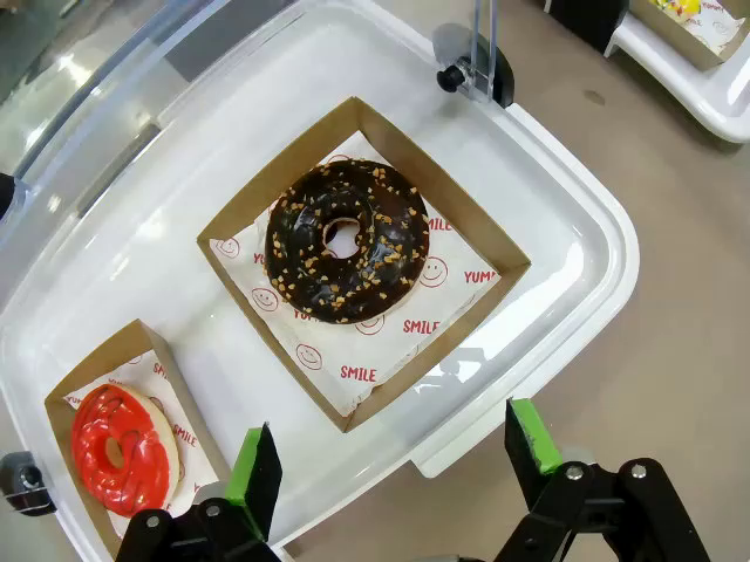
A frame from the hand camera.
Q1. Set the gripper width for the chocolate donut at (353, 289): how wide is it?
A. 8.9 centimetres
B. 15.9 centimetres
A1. A

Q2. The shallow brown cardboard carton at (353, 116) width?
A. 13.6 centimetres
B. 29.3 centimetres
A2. A

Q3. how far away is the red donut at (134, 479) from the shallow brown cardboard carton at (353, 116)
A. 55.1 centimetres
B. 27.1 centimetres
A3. B

